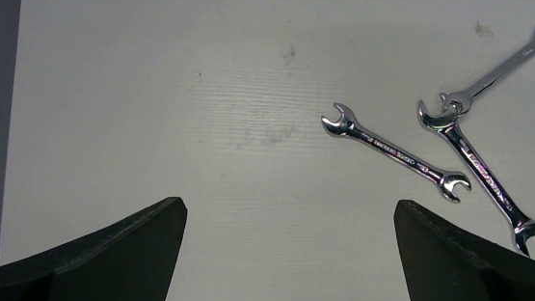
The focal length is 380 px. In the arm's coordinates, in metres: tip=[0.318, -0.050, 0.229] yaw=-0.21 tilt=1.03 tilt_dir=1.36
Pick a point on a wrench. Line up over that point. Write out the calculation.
Wrench: at (348, 126)
Going straight down, the gripper lands at: (297, 215)
Gap right in the picture ≈ 0.049 m
Gap up in the picture ≈ 0.085 m
Picture right, in the arm's axes = (cos(yaw), sin(yaw)) = (cos(-0.21), sin(-0.21)) = (0.978, -0.208)
Picture up, in the arm's axes = (-sin(yaw), cos(yaw)) = (0.208, 0.978)
Move = gap right × picture right + gap up × picture up = 0.049 × (0.978, -0.208) + 0.085 × (0.208, 0.978) = (0.066, 0.073) m
New position = tip + move = (0.318, -0.050) + (0.066, 0.073) = (0.384, 0.023) m
Distance to move = √(0.066² + 0.073²) = 0.098 m
Lined up before the move (within 0.02 m)? 0.098 ≥ 0.02, so no
